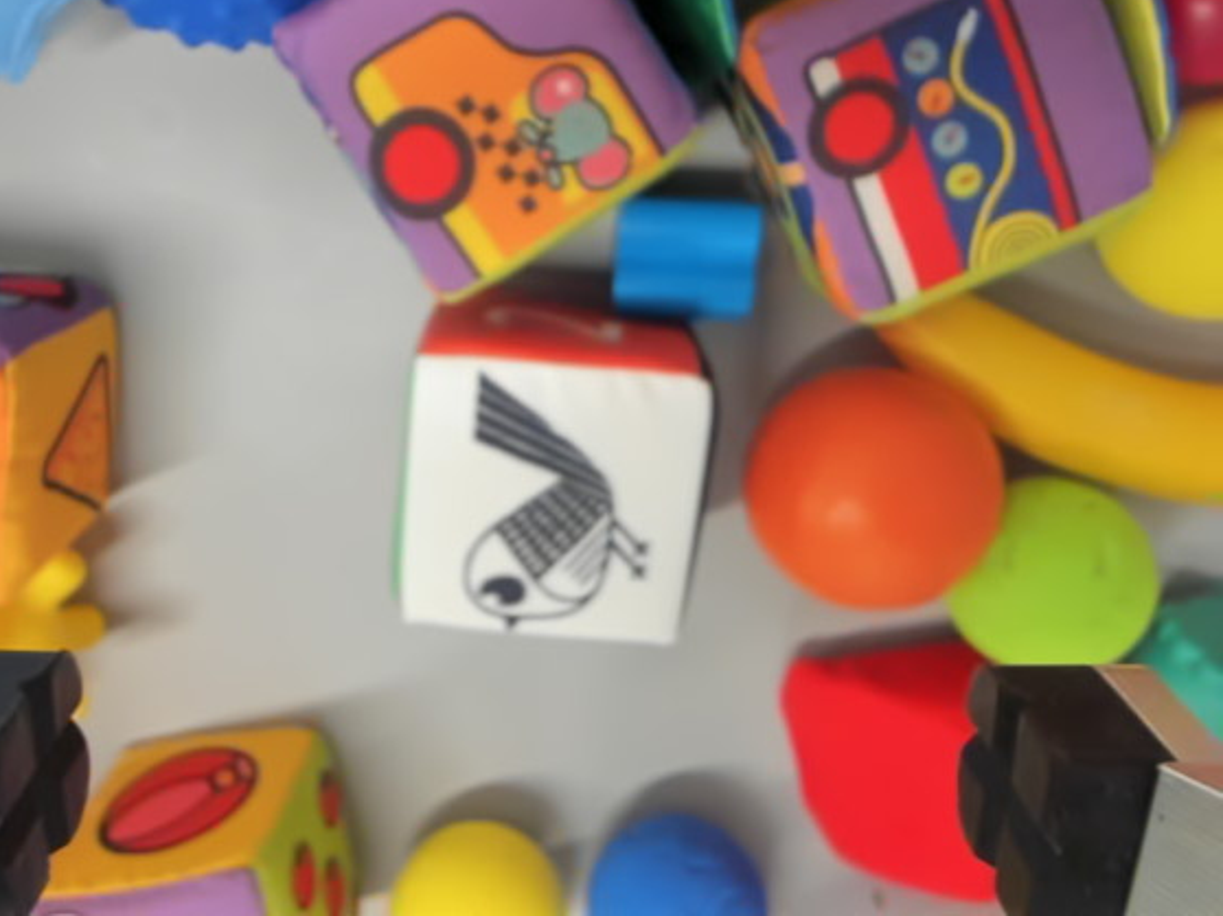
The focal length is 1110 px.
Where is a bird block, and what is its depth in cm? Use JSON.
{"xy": [557, 450], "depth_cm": 28.8}
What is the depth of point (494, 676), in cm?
39.3
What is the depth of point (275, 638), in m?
0.393
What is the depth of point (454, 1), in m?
0.254
